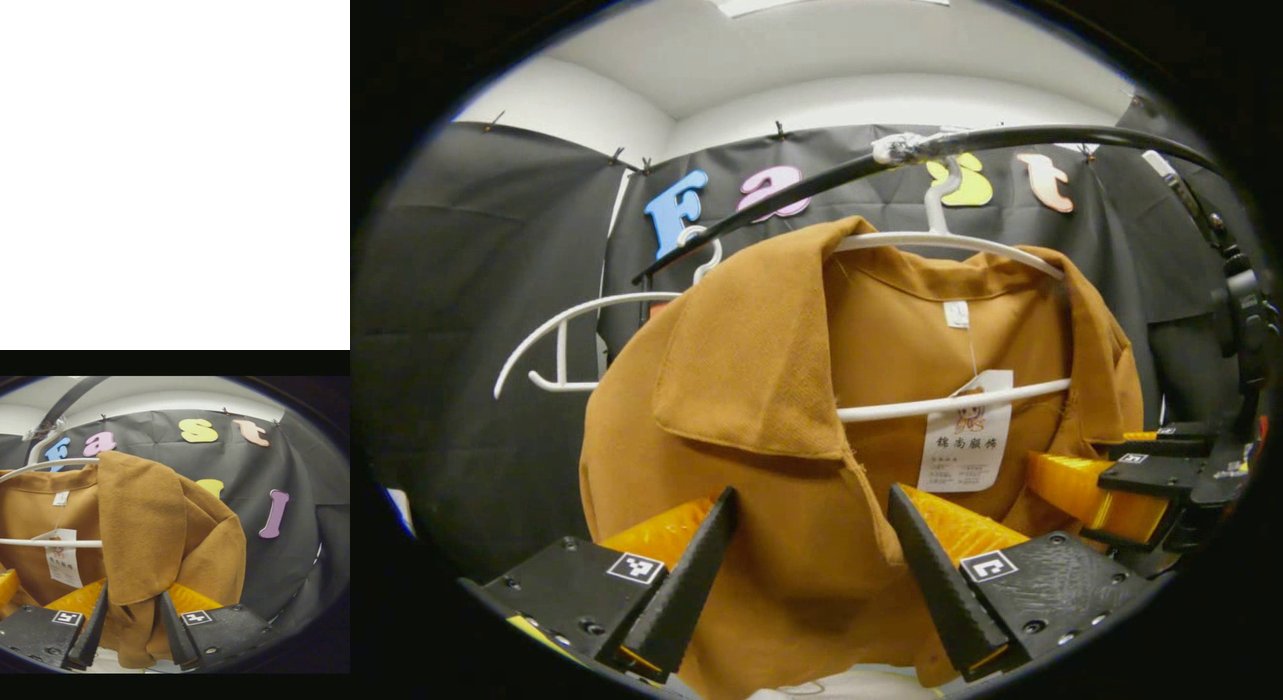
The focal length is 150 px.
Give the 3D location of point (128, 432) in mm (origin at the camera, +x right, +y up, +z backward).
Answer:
(-200, 591, -622)

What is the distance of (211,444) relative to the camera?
61.7 centimetres

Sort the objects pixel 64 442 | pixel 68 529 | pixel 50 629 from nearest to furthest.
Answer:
1. pixel 50 629
2. pixel 68 529
3. pixel 64 442

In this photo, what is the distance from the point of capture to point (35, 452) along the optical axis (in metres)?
0.068

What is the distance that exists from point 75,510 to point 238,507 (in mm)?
691

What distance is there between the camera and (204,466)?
2.110ft

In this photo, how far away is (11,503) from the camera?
0.084 metres

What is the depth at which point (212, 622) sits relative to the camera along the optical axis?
0.064 metres

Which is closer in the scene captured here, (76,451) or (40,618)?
(40,618)

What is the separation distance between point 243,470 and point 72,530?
769 mm

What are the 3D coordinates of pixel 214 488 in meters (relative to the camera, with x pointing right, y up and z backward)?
(0.199, 0.193, -0.658)

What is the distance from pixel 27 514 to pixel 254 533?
2.640 feet

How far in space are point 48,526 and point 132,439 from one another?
0.742 m

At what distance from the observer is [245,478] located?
0.634 metres

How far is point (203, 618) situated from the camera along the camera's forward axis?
69 mm

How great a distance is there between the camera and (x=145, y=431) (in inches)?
24.47

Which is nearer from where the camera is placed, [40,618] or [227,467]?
[40,618]

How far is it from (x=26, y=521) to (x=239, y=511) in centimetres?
74.6

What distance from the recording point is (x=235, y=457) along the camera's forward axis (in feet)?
2.019

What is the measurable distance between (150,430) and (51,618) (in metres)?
0.866

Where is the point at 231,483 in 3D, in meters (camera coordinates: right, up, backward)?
(0.291, 0.226, -0.646)

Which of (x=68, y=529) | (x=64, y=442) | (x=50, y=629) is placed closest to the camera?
(x=50, y=629)

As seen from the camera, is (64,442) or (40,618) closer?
(40,618)
